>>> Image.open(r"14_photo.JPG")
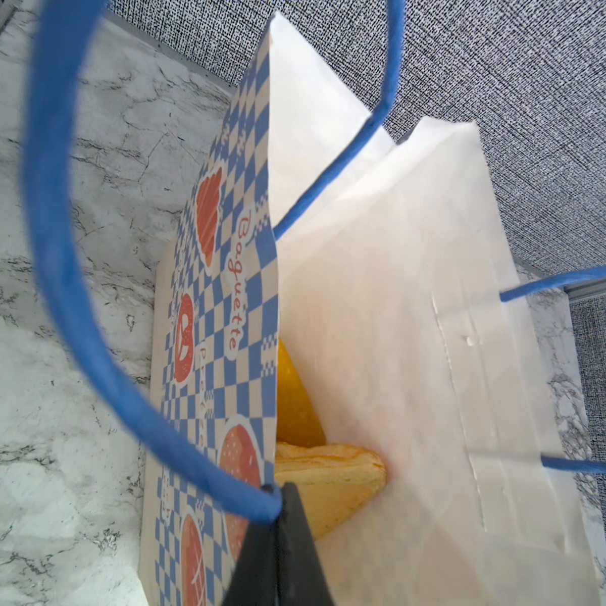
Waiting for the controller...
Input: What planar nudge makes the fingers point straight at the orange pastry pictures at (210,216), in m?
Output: 0.02 meters to the left / 0.05 meters up
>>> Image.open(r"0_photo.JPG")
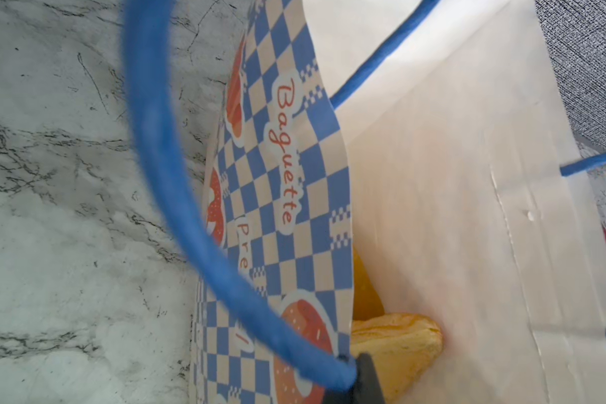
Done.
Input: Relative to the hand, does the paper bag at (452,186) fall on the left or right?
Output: Right
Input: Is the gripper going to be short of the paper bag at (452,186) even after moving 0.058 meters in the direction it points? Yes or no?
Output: Yes
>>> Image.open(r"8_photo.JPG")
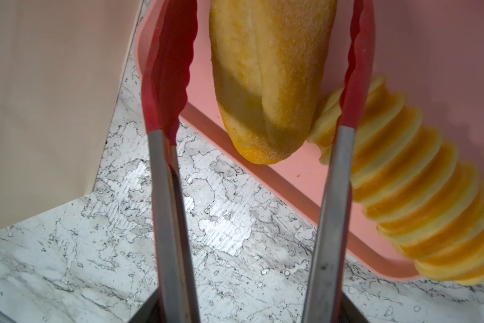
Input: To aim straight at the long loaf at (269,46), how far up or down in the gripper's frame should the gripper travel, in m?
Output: 0.08 meters up
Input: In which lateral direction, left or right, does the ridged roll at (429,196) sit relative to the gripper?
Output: Right
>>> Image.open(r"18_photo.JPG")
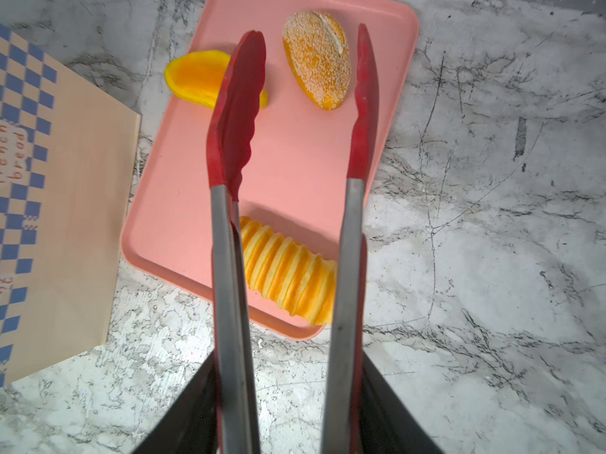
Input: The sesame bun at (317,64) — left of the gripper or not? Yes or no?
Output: No
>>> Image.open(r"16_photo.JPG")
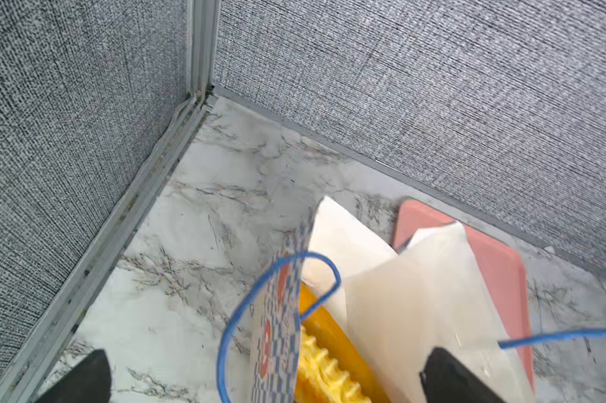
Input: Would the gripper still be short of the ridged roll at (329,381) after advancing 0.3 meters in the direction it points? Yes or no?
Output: No
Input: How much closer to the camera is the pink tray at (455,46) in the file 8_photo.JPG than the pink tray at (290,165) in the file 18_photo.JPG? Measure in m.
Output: 0.15 meters
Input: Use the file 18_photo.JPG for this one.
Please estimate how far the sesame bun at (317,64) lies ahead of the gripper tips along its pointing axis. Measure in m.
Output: 0.24 meters
